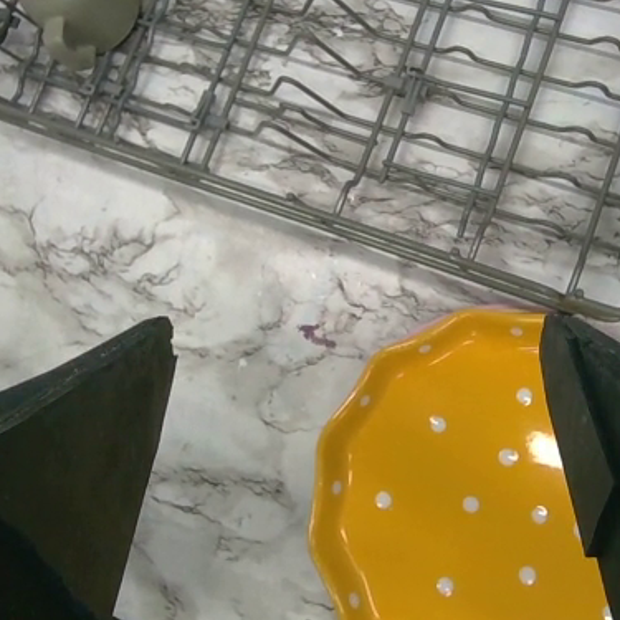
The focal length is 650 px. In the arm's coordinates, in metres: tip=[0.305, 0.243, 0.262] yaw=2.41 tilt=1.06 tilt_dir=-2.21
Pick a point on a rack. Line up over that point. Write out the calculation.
Rack: at (374, 57)
Where the gripper would land: (437, 356)
Offset right in the picture ≈ -0.039 m
Offset up in the picture ≈ 0.193 m
Picture right, in the arm's axes = (cos(yaw), sin(yaw)) = (cos(2.41), sin(2.41)) = (-0.744, 0.668)
Picture up, in the arm's axes = (-sin(yaw), cos(yaw)) = (-0.668, -0.744)
Move = offset right × picture right + offset up × picture up = -0.039 × (-0.744, 0.668) + 0.193 × (-0.668, -0.744) = (-0.100, -0.170) m
Goal = tip + move = (0.305, 0.243) + (-0.100, -0.170) = (0.205, 0.073) m
Distance to move = √((-0.100)² + (-0.170)²) = 0.197 m
Lined up before the move (within 0.02 m)? 0.197 ≥ 0.02, so no
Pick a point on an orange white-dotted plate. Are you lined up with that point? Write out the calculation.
Orange white-dotted plate: at (443, 539)
Where the gripper would land: (437, 356)
Offset right in the picture ≈ 0.001 m
Offset up in the picture ≈ -0.091 m
Picture right, in the arm's axes = (cos(yaw), sin(yaw)) = (cos(2.41), sin(2.41)) = (-0.744, 0.668)
Picture up, in the arm's axes = (-sin(yaw), cos(yaw)) = (-0.668, -0.744)
Move = offset right × picture right + offset up × picture up = 0.001 × (-0.744, 0.668) + (-0.091) × (-0.668, -0.744) = (0.060, 0.068) m
Goal = tip + move = (0.305, 0.243) + (0.060, 0.068) = (0.365, 0.311) m
Distance to move = √(0.060² + 0.068²) = 0.091 m
Lined up (within 0.02 m)? 0.091 ≥ 0.02, so no
